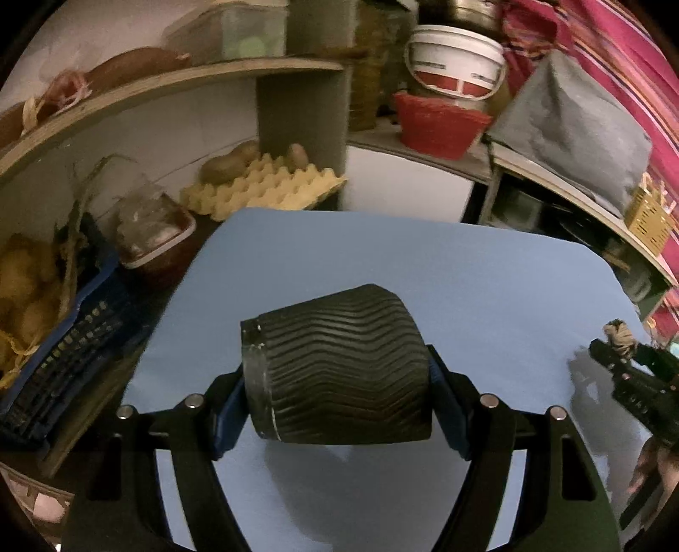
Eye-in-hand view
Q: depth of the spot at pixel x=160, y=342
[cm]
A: 20
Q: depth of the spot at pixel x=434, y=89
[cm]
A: 57
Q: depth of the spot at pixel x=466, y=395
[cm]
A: 7
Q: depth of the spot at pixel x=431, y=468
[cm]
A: 14
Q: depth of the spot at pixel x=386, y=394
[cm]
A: 9
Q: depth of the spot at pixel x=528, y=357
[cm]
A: 20
